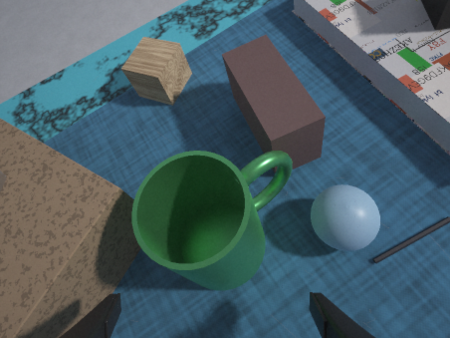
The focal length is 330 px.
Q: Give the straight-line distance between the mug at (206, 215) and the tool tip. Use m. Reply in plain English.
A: From the fingertips, the distance to the mug at (206, 215) comes to 0.087 m.
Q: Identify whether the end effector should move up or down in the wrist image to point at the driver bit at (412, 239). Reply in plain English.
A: For the fingers to point right at the driver bit at (412, 239), the wrist-cam view says move up.
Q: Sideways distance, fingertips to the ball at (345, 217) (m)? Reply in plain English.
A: The lateral offset of the ball at (345, 217) from the gripper fingertips is 0.080 m to the right.
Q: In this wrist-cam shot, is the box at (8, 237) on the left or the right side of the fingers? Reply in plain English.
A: With the gripper as reference, the box at (8, 237) sits to the left.
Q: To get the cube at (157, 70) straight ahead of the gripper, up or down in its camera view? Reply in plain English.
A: In this camera frame, the fingers aim at the cube at (157, 70) once they move up.
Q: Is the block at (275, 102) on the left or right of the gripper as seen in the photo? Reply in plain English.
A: The block at (275, 102) lies to the gripper's right.
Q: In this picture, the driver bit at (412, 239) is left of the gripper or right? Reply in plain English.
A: To bring the tool in line with the driver bit at (412, 239), nudge it right.
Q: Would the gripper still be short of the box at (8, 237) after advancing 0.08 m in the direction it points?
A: No
